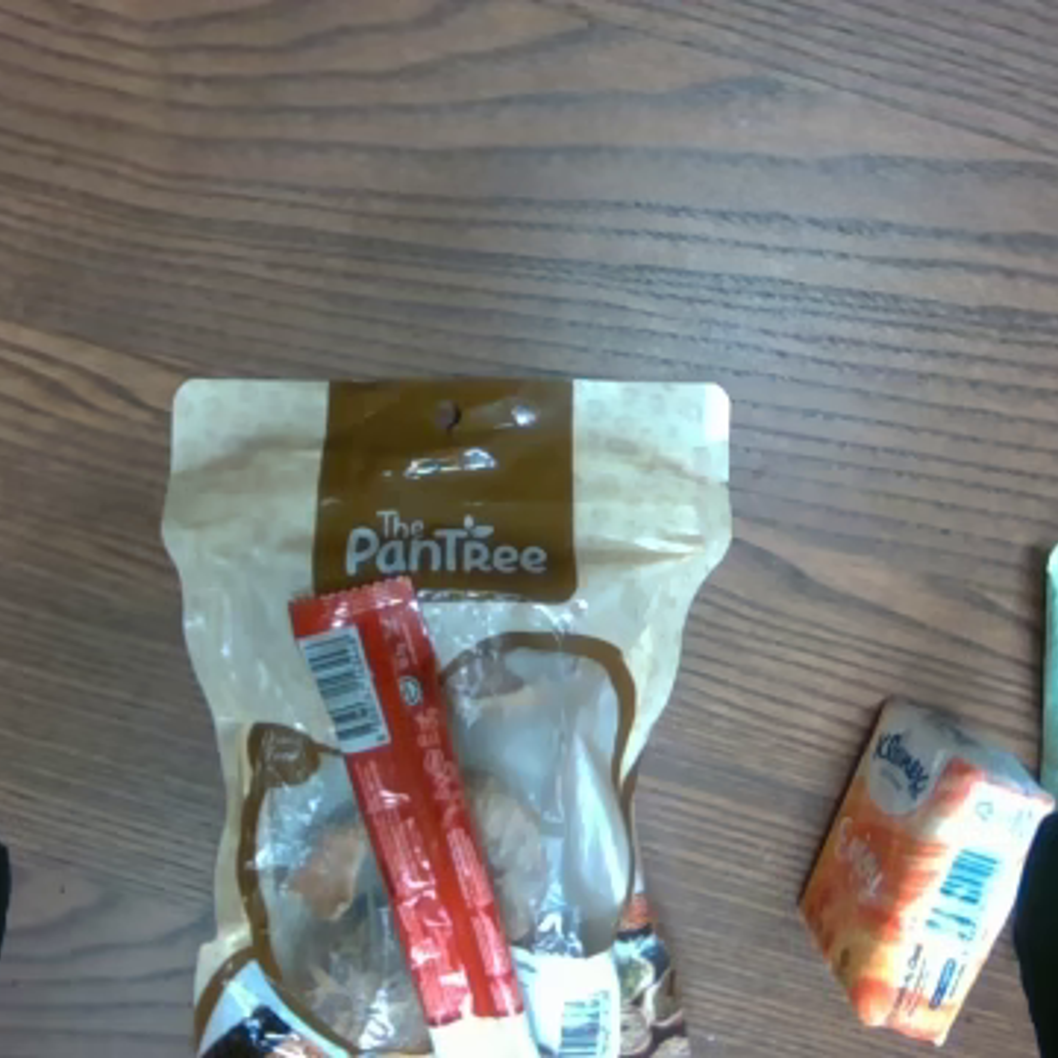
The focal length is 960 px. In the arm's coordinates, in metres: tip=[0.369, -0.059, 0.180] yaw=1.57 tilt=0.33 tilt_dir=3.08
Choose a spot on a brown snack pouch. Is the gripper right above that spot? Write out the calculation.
Brown snack pouch: pixel (433, 559)
Going straight down, the gripper lands at: (481, 579)
Error right in the picture: about -0.013 m
Error up in the picture: about 0.005 m
Picture right, in the arm's axes = (cos(yaw), sin(yaw)) = (cos(1.57), sin(1.57)) = (0.001, 1.000)
Picture up, in the arm's axes = (-sin(yaw), cos(yaw)) = (-1.000, 0.001)
Move = error right * picture right + error up * picture up = -0.013 * (0.001, 1.000) + 0.005 * (-1.000, 0.001) = (-0.005, -0.013) m
Goal = tip + move = (0.369, -0.059) + (-0.005, -0.013) = (0.364, -0.072) m
Length of the move = sqrt((-0.005)^2 + (-0.013)^2) = 0.014 m
Lined up (within 0.02 m)? 0.014 < 0.02, so yes
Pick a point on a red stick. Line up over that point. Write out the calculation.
Red stick: pixel (407, 809)
Going straight down, the gripper lands at: (481, 579)
Error right in the picture: about -0.020 m
Error up in the picture: about -0.061 m
Picture right, in the arm's axes = (cos(yaw), sin(yaw)) = (cos(1.57), sin(1.57)) = (0.001, 1.000)
Picture up, in the arm's axes = (-sin(yaw), cos(yaw)) = (-1.000, 0.001)
Move = error right * picture right + error up * picture up = -0.020 * (0.001, 1.000) + (-0.061) * (-1.000, 0.001) = (0.061, -0.020) m
Goal = tip + move = (0.369, -0.059) + (0.061, -0.020) = (0.430, -0.079) m
Length of the move = sqrt(0.061^2 + (-0.020)^2) = 0.064 m
Lined up to begin with (within 0.02 m)? 0.064 >= 0.02, so no
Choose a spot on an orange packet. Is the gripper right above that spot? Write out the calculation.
Orange packet: pixel (930, 865)
Going straight down, the gripper lands at: (481, 579)
Error right in the picture: about 0.114 m
Error up in the picture: about -0.069 m
Picture right, in the arm's axes = (cos(yaw), sin(yaw)) = (cos(1.57), sin(1.57)) = (0.001, 1.000)
Picture up, in the arm's axes = (-sin(yaw), cos(yaw)) = (-1.000, 0.001)
Move = error right * picture right + error up * picture up = 0.114 * (0.001, 1.000) + (-0.069) * (-1.000, 0.001) = (0.069, 0.114) m
Goal = tip + move = (0.369, -0.059) + (0.069, 0.114) = (0.438, 0.055) m
Length of the move = sqrt(0.069^2 + 0.114^2) = 0.133 m
Lined up (within 0.02 m)? 0.133 >= 0.02, so no
